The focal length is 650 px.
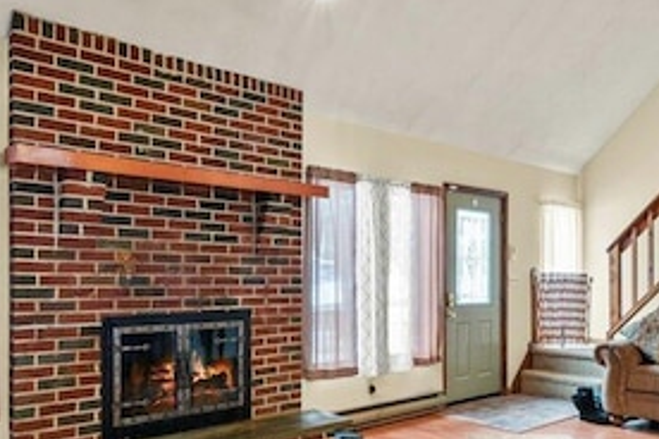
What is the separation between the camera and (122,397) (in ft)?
12.1

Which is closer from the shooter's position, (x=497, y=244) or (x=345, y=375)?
(x=345, y=375)

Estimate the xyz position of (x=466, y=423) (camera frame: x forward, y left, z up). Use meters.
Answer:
(5.27, -1.14, -1.71)

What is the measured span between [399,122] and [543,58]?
1.35m

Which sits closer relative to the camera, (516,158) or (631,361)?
(631,361)

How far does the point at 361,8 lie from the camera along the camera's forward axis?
14.4 feet

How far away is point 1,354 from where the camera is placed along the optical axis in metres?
3.30

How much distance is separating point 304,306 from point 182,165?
145 centimetres

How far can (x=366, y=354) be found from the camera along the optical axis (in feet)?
16.8

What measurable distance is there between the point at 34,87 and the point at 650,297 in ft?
18.7

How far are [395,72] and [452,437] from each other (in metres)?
2.81

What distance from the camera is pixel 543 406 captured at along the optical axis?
589cm

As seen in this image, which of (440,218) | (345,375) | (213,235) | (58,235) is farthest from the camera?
(440,218)

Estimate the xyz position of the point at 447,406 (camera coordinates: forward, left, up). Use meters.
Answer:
(5.84, -1.08, -1.74)

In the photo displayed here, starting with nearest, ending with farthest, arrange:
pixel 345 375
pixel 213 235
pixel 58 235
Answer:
1. pixel 58 235
2. pixel 213 235
3. pixel 345 375

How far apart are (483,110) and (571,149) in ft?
5.77

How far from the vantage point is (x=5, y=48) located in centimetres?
348

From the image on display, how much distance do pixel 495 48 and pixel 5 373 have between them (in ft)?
13.8

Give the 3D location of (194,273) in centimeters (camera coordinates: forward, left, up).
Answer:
(409, 86, -36)

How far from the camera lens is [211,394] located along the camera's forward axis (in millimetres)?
4076

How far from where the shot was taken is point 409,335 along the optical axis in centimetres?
550

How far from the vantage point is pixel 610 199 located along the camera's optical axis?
23.7ft

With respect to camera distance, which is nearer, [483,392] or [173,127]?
[173,127]
